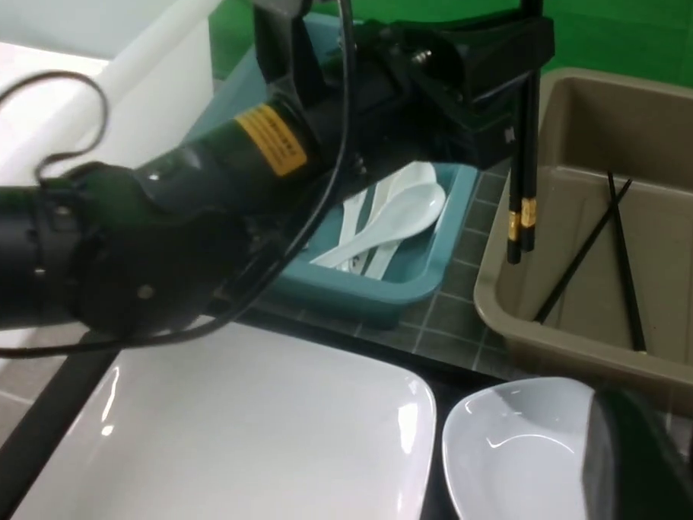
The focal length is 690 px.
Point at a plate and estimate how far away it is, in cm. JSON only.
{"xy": [246, 423], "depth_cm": 48.0}
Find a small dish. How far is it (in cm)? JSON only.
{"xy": [513, 438], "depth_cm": 47.8}
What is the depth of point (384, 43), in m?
0.324
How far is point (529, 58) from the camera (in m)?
0.351
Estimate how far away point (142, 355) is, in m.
0.505
